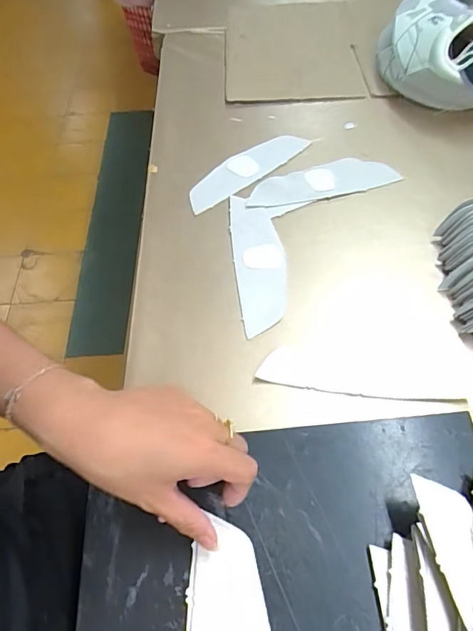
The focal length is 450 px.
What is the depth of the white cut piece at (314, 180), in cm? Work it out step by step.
Opposite edges: (246, 204), (398, 172)
Real size ≈ 19.1 cm
Size in pixels = sqrt((398 - 246)^2 + (204 - 172)^2) = 155 px
Distance = focal length * real size / size in pixels = 450 * 19.1 / 155 = 55.5 cm
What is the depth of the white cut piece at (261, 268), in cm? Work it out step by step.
Opposite edges: (258, 208), (256, 336)
Real size ≈ 14.0 cm
Size in pixels = sqrt((258 - 256)^2 + (336 - 208)^2) = 128 px
Distance = focal length * real size / size in pixels = 450 * 14.0 / 128 = 49.2 cm
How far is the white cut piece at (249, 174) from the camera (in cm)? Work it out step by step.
Opposite edges: (191, 209), (310, 140)
Real size ≈ 17.5 cm
Size in pixels = sqrt((310 - 191)^2 + (209 - 140)^2) = 138 px
Distance = focal length * real size / size in pixels = 450 * 17.5 / 138 = 57.1 cm
